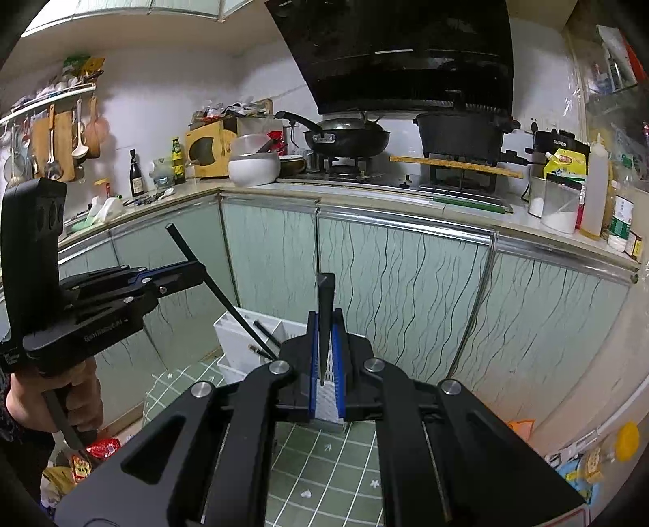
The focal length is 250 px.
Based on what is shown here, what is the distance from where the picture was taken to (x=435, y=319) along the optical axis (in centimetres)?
57.4

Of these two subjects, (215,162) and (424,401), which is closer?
(424,401)

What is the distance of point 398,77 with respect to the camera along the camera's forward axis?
760 millimetres

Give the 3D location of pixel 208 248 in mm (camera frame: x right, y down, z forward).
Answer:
(-442, -43, 901)

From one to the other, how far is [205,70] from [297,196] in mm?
1257

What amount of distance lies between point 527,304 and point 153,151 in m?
1.637

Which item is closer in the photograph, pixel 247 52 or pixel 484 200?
pixel 484 200

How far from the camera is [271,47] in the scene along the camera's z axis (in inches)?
43.07

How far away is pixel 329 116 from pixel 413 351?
110.8 centimetres

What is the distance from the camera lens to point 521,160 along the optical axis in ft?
1.596

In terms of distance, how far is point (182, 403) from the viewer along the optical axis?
58 millimetres

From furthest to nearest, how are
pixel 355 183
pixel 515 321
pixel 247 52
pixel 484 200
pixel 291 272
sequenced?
pixel 247 52, pixel 291 272, pixel 355 183, pixel 484 200, pixel 515 321

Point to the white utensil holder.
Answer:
(243,337)

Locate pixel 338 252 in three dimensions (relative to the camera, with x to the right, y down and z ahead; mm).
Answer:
(46, -19, 672)

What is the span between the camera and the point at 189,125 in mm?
1142

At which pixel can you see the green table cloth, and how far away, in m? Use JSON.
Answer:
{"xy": [333, 466], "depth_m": 0.306}

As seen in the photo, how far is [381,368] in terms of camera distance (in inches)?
3.06

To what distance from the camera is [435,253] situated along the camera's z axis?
0.519m

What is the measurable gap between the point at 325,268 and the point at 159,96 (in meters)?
1.303
